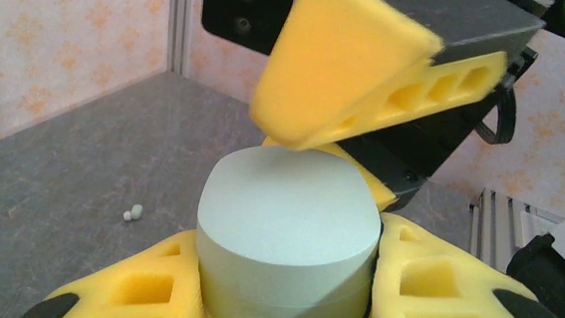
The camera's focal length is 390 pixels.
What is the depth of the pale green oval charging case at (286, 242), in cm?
7.3
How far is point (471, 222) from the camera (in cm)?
65.6
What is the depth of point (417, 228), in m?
0.083
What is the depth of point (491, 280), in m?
0.065
